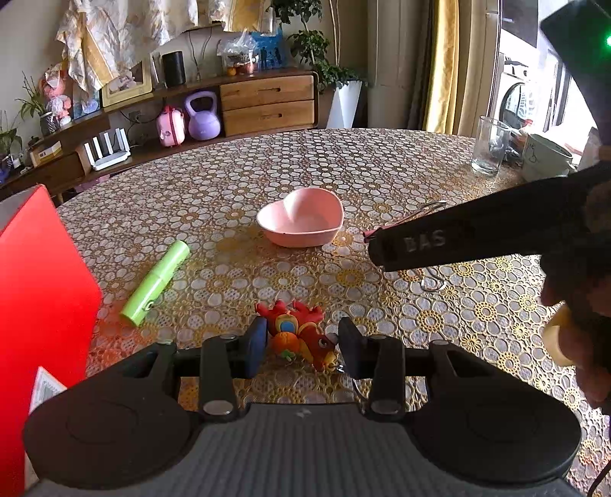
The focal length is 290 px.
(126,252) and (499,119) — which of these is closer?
(126,252)

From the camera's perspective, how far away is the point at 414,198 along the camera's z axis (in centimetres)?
29.2

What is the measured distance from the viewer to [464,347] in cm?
15.8

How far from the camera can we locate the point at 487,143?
1.062 ft

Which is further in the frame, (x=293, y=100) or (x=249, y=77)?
(x=293, y=100)

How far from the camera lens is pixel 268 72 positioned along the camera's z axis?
4.549 ft

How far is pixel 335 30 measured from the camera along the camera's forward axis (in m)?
1.243

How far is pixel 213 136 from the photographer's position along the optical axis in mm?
1381

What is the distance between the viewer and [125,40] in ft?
3.331

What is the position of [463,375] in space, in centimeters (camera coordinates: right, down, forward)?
(5.0, 3.8, 7.3)

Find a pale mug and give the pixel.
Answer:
(544, 159)

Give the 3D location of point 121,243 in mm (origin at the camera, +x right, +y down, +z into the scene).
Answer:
(-185, -10, 249)

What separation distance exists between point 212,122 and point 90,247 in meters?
1.299

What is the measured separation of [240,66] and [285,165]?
133.3 cm

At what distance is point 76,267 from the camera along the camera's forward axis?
16.1 centimetres

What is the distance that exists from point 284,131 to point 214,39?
762 millimetres

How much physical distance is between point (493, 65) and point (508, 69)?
1.320 feet

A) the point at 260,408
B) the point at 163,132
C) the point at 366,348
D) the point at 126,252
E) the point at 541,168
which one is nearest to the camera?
the point at 260,408
